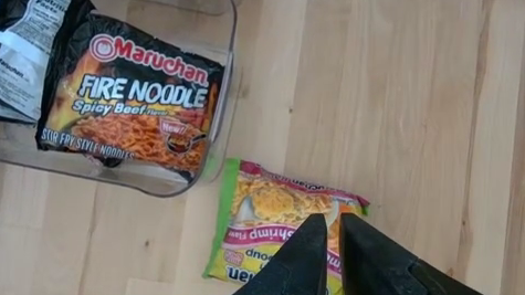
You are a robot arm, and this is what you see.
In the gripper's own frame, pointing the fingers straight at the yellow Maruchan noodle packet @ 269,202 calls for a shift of 4 cm left and 9 cm down.
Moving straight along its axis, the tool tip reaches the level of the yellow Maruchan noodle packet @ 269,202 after 21 cm.
